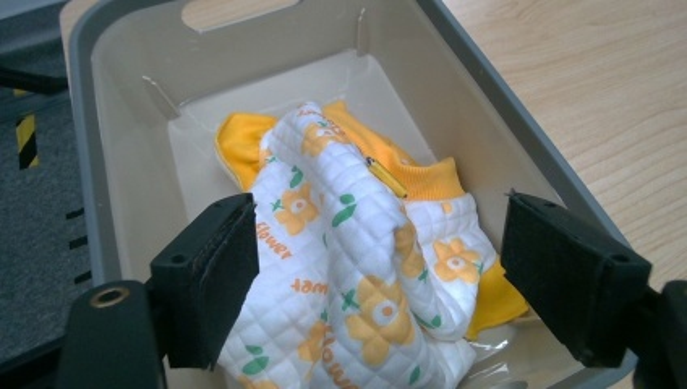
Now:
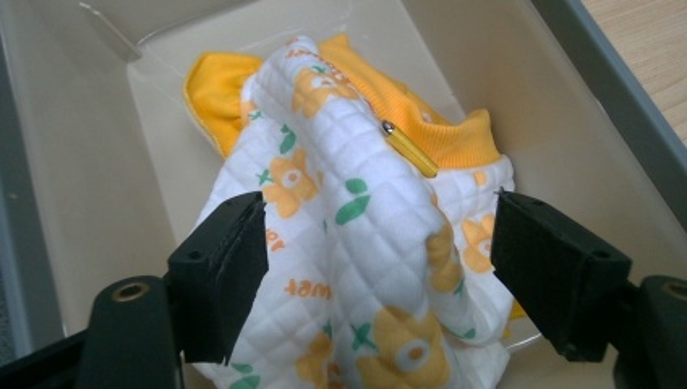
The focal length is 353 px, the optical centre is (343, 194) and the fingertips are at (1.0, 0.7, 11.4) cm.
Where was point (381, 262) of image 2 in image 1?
[362, 245]
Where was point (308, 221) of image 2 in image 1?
[311, 236]
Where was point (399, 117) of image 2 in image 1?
[384, 160]
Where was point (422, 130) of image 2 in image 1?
[401, 170]
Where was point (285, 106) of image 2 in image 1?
[296, 150]
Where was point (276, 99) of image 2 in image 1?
[288, 146]
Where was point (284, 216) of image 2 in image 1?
[291, 234]
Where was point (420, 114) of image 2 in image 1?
[400, 159]
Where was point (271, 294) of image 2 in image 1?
[280, 289]
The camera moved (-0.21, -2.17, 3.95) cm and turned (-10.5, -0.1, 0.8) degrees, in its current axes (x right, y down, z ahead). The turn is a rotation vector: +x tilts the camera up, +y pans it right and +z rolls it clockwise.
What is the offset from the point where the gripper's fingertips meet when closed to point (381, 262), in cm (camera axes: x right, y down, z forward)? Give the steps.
In image 1: (362, 245)
Lens distortion: small
With the camera's turn undone = (362, 245) rotated by (10.5, 0.1, -0.8) degrees = (363, 180)
Parallax in y = 180 − 262 = -82 px
Pixels from centre = 180 − 194 = -14 px
Depth = (focal length × move down − pixels from centre × move ahead) ÷ parallax = (353 × (-2.17) − (-14) × 3.95) ÷ (-82) = (-766.01 − (-55.3)) ÷ (-82) = -710.71 ÷ (-82) = 8.7 cm
Right of the camera = (x − centre x) × depth ÷ focal length = (381 − 343) × 8.7 ÷ 353 = 0.9 cm
Down from the camera = (y − centre y) × depth ÷ focal length = (262 − 194) × 8.7 ÷ 353 = 1.7 cm
Offset = (right, down, depth) − fingertips = (0.9, 1.7, 8.7) − (1.0, 0.7, 11.4) = (-0.1, 1.0, -2.7) cm
Between the fingers? maybe
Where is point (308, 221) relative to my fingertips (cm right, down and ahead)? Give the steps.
In image 1: (311, 236)
Lens distortion: small
With the camera's turn undone = (311, 236) rotated by (10.5, 0.1, -0.8) degrees = (312, 172)
Parallax in y = 172 − 221 = -49 px
Pixels from centre = 172 − 194 = -22 px
Depth = (focal length × move down − pixels from centre × move ahead) ÷ parallax = (353 × (-2.17) − (-22) × 3.95) ÷ (-49) = (-766.01 − (-86.9)) ÷ (-49) = -679.11 ÷ (-49) = 13.9 cm
Right of the camera = (x − centre x) × depth ÷ focal length = (308 − 343) × 13.9 ÷ 353 = -1.4 cm
Down from the camera = (y − centre y) × depth ÷ focal length = (221 − 194) × 13.9 ÷ 353 = 1.1 cm
Offset = (right, down, depth) − fingertips = (-1.4, 1.1, 13.9) − (1.0, 0.7, 11.4) = (-2.4, 0.4, 2.5) cm
Between the fingers? no
